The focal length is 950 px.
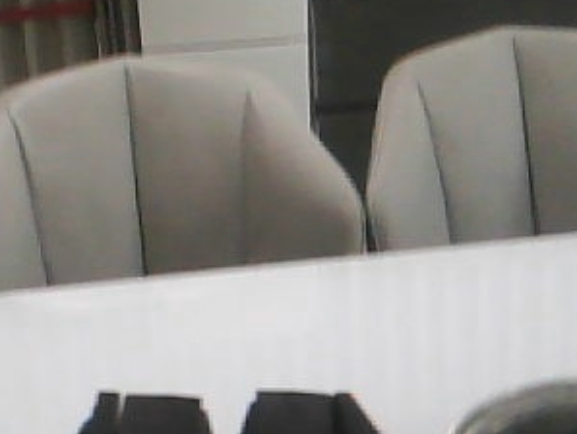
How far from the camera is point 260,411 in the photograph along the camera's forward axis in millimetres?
110

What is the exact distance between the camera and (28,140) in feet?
3.556

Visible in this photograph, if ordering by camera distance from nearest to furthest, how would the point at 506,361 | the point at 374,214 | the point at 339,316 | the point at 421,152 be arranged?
the point at 506,361, the point at 339,316, the point at 374,214, the point at 421,152

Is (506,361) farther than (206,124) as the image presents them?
No

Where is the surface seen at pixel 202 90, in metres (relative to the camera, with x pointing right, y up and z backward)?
(-0.105, 0.154, -1.150)

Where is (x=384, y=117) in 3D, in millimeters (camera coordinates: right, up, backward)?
(116, 121, -1168)

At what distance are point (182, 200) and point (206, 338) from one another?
0.428m

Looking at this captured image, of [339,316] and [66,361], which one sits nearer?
[66,361]

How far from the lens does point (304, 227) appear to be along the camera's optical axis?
1.092m

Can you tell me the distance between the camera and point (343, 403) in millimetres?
109

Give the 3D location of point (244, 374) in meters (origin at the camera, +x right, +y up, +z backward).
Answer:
(-0.031, -0.111, -0.664)

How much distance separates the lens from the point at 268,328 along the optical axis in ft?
2.442

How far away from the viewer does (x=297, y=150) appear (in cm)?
111.0

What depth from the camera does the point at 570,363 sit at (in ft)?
2.178

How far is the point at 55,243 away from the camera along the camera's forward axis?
1091 mm

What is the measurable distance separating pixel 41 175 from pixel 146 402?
3.339 feet

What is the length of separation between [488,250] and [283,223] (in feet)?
0.900

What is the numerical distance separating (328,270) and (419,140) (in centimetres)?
34.3

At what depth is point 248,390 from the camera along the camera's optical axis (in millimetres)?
640

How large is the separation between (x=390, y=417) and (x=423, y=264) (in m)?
0.300

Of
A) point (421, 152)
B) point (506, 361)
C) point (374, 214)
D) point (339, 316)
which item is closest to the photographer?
point (506, 361)

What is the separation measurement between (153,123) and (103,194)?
0.353 ft
